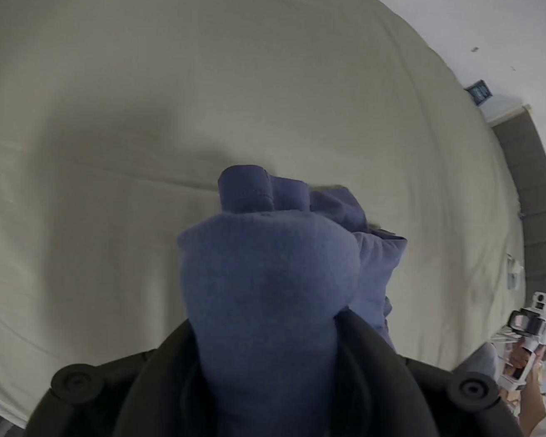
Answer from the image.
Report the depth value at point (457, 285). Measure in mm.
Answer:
approx. 331 mm
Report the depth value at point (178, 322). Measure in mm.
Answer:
approx. 147 mm
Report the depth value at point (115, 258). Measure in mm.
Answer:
approx. 135 mm
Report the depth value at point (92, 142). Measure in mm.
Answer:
approx. 134 mm
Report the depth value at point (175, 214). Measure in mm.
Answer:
approx. 158 mm
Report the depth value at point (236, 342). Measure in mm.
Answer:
approx. 71 mm
